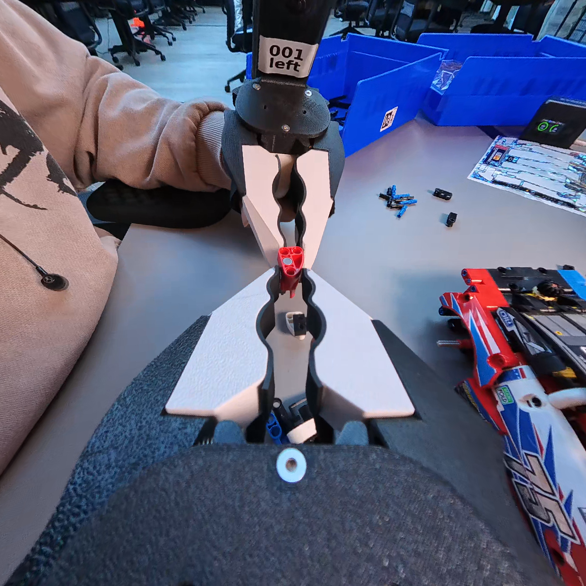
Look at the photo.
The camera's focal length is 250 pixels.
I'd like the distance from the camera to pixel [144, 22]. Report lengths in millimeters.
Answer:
3571
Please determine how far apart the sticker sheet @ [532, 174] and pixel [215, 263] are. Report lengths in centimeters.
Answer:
48.0
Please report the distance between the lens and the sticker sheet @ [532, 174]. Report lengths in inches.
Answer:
14.6
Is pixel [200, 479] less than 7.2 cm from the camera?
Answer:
Yep
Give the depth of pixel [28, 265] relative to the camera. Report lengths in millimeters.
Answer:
176
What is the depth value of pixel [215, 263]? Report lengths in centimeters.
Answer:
26.0
